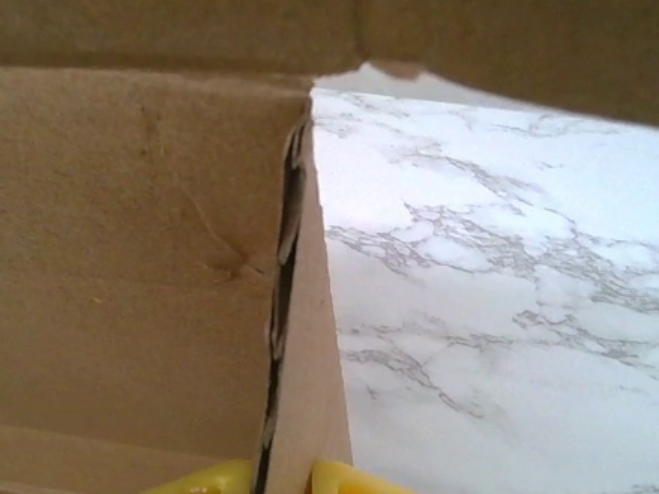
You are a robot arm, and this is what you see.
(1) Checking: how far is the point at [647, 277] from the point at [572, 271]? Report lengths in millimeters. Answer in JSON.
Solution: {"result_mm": 35}
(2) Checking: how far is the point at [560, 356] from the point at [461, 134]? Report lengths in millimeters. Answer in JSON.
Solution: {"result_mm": 194}
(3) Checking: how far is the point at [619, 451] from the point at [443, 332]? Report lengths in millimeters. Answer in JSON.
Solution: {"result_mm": 86}
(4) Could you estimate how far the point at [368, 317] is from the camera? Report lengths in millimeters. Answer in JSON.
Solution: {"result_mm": 295}
